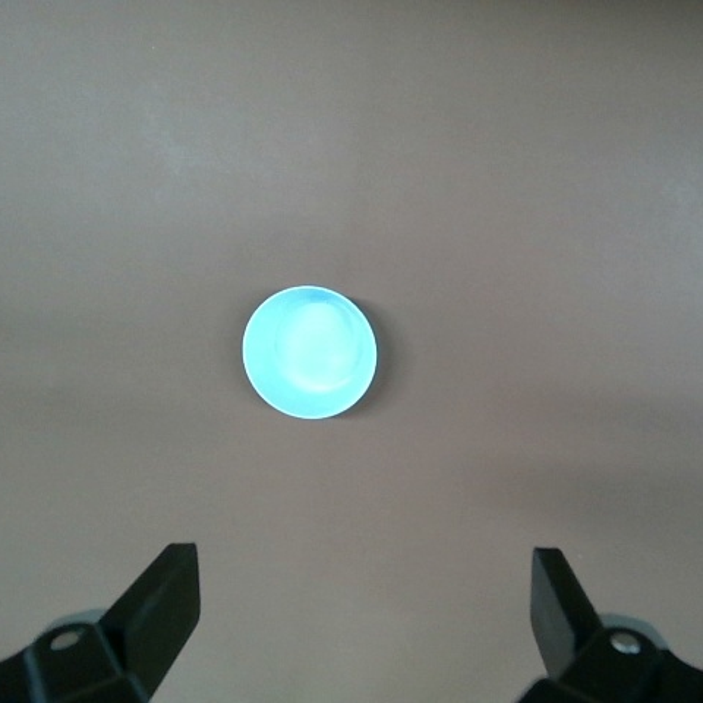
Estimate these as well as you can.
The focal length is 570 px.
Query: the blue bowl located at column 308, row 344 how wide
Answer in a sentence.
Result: The real-world width of the blue bowl located at column 308, row 344 is close to 11.9 centimetres.
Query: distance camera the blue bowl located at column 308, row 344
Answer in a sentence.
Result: The z-distance from the camera to the blue bowl located at column 308, row 344 is 53.9 centimetres.
